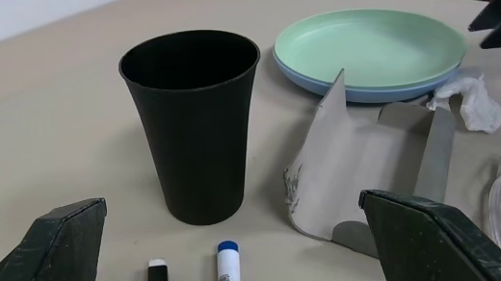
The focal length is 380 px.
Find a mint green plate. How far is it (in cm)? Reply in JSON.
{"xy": [386, 48], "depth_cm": 42.2}
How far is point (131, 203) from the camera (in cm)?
27.7
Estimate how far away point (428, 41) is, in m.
0.40
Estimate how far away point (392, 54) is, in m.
0.41
